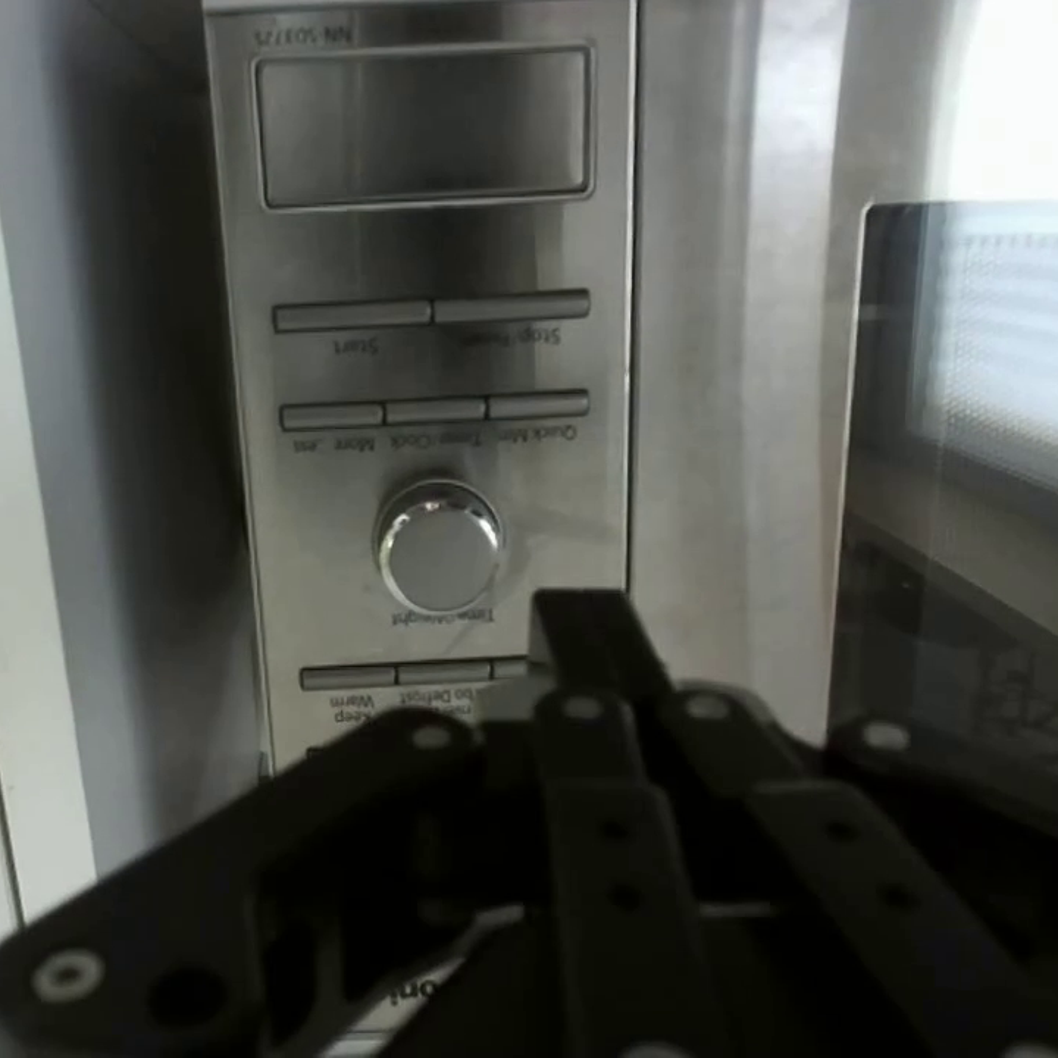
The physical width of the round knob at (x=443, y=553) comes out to 1.1 inches.
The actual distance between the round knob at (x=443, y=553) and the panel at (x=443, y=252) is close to 2.5 inches.
